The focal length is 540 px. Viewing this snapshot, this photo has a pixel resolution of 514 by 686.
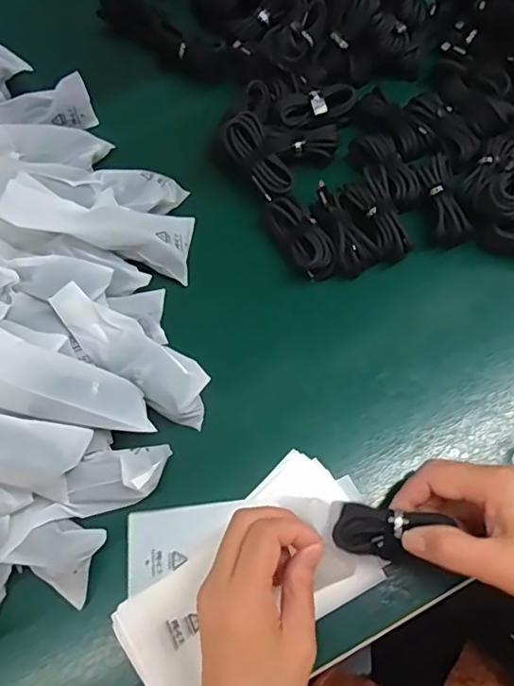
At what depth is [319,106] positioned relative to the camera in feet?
1.57

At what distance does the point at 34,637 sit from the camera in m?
0.38

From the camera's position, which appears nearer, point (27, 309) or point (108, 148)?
point (27, 309)

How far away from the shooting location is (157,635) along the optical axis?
0.35 m

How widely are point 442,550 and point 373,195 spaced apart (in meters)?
0.27

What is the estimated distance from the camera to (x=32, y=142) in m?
0.46

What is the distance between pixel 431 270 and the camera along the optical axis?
442mm

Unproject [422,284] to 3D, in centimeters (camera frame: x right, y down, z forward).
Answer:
(13.5, -4.7, 44.0)

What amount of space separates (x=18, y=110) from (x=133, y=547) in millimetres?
395

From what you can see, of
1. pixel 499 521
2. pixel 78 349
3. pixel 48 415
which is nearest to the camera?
pixel 499 521

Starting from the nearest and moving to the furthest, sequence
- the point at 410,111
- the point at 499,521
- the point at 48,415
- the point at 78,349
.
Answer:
the point at 499,521 < the point at 48,415 < the point at 78,349 < the point at 410,111

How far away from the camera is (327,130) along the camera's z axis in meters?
0.47

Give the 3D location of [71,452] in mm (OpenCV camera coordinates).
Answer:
(-129, 76, 374)

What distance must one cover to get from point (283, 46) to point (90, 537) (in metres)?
0.42

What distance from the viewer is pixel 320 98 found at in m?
0.48

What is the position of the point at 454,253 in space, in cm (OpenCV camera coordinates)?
(16.3, -7.4, 44.5)

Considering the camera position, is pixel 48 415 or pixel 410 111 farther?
pixel 410 111

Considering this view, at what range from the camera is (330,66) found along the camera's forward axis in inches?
19.43

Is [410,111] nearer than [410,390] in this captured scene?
No

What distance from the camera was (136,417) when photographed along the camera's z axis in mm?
384

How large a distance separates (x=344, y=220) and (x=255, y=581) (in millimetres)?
281

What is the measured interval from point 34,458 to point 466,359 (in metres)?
0.33

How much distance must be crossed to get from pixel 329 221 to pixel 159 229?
14.0 centimetres
